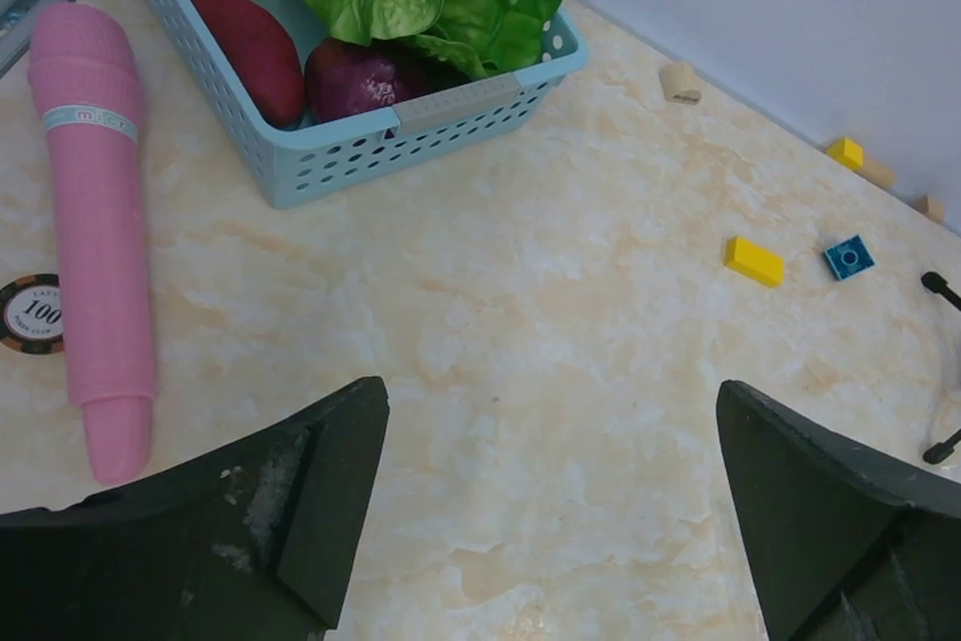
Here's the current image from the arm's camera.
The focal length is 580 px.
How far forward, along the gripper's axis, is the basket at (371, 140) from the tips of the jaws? ~19.1 centimetres
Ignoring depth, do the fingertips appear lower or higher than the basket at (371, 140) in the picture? Lower
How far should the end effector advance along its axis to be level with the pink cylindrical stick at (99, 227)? ~12.1 centimetres
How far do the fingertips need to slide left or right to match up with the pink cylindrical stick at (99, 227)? 20.7 centimetres left
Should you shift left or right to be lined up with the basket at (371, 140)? Left
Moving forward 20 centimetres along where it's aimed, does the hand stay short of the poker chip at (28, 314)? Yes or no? No
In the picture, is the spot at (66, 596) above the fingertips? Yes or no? No
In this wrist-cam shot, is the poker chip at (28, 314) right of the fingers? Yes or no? No
